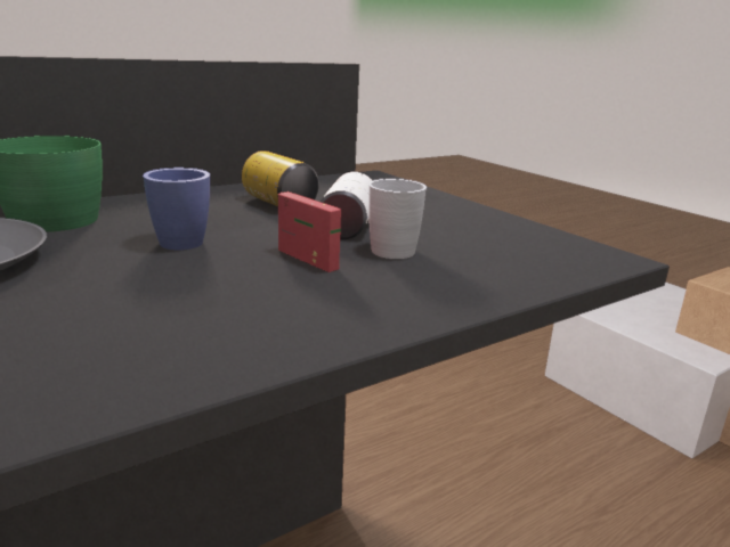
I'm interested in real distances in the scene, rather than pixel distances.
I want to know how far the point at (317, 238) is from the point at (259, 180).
26.5 centimeters.
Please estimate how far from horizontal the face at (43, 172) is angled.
86 deg.
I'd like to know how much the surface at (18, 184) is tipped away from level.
84 deg.
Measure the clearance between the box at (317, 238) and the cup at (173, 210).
8.5 centimeters.
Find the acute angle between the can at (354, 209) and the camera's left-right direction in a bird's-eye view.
82 deg.
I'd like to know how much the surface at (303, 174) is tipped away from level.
90 deg.
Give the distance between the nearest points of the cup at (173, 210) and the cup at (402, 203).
19.1 centimeters.
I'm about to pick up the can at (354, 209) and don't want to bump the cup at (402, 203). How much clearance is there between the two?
1.6 centimeters.
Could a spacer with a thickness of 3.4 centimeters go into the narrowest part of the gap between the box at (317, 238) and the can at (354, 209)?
Yes.
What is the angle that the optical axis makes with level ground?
21 deg.
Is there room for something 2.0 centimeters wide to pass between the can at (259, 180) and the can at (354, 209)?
Yes.
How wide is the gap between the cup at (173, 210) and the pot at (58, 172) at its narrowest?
9.9 centimeters.
